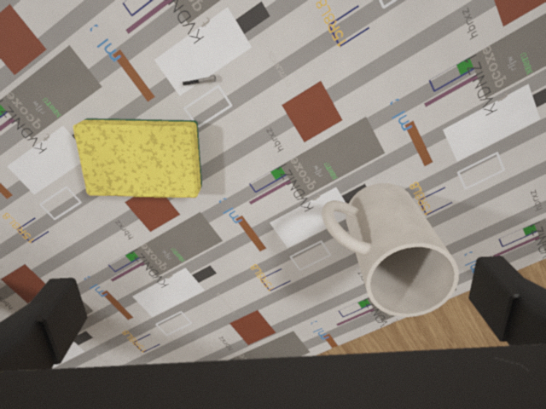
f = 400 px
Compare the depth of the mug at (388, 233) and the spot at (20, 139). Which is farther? Between the mug at (388, 233) and the spot at (20, 139), the one lying at greater depth is the spot at (20, 139).
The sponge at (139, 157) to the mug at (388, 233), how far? The segment joining the sponge at (139, 157) and the mug at (388, 233) has a length of 21.8 cm.
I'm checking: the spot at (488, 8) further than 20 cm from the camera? yes
